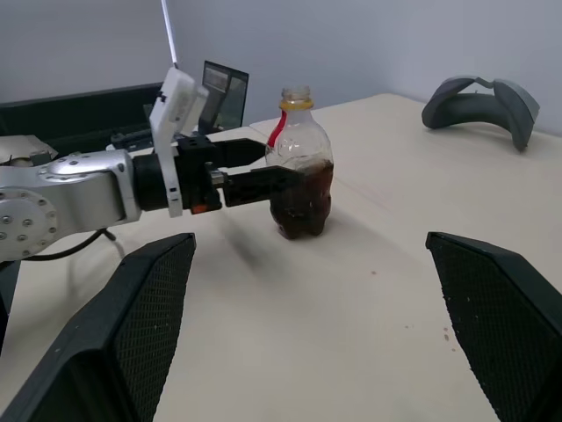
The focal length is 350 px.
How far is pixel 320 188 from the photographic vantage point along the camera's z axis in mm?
340

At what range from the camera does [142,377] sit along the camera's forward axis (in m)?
0.066

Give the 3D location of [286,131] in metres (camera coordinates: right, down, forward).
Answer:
(0.008, -0.071, 0.307)

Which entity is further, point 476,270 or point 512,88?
point 512,88

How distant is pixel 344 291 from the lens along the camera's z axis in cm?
29.6

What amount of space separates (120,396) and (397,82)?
2.874 ft

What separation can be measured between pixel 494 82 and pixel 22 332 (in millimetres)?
655

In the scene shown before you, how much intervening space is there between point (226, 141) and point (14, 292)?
9.76 inches

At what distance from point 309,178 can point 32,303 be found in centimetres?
27.8

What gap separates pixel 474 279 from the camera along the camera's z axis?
0.080 metres

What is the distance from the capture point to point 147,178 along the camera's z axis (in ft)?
0.882

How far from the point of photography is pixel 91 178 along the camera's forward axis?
9.62 inches

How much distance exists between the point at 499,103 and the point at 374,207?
12.15 inches

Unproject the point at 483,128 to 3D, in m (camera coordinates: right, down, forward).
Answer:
(0.365, -0.146, 0.604)

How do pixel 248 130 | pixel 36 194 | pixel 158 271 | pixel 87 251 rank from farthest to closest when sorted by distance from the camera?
pixel 248 130 > pixel 87 251 > pixel 36 194 > pixel 158 271

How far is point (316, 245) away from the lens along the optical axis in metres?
0.353

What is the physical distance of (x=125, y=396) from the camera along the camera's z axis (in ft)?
0.199

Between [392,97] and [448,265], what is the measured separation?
2.618 feet

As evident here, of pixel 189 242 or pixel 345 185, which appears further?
pixel 345 185

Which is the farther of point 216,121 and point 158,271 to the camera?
point 216,121

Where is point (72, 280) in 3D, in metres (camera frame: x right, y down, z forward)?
(-0.199, 0.068, 0.328)

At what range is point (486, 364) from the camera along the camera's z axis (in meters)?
0.075

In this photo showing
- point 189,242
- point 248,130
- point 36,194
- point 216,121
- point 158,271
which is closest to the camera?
point 158,271
